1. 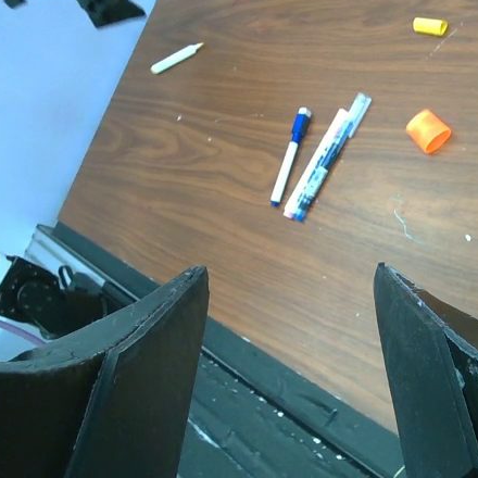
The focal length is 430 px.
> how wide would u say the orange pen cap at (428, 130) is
roughly 3.6 cm
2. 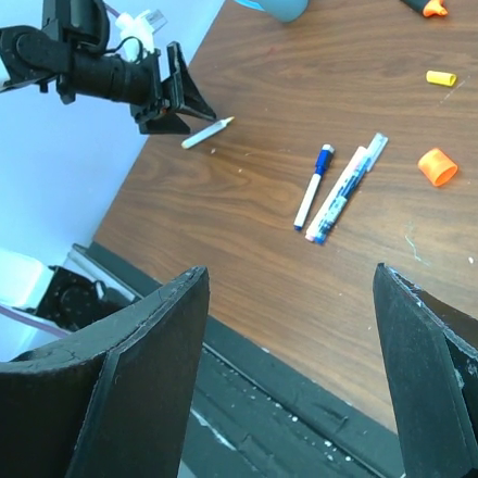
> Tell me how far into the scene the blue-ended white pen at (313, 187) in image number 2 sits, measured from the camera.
roughly 50.8 cm
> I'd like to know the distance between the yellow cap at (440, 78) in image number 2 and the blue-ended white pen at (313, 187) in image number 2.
roughly 18.4 cm
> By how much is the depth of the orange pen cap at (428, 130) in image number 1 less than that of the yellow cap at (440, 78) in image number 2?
10.0 cm
